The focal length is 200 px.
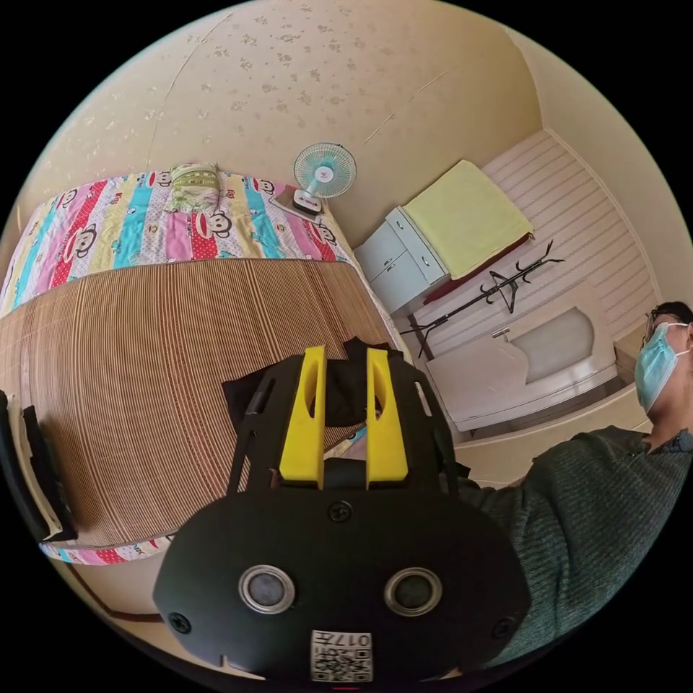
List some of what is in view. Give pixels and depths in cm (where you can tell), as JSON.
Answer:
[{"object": "pants", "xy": [348, 393]}, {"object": "white cabinet", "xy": [393, 264]}, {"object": "mat", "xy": [159, 375]}, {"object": "green sweater", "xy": [598, 521]}, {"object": "yellow cloth", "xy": [464, 216]}, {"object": "small fan", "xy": [323, 171], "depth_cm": 113.8}]

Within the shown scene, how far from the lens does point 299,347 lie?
88.9 centimetres

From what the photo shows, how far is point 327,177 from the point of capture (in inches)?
46.82

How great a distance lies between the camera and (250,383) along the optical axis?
2.249 feet

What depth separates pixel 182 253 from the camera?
69.6 centimetres
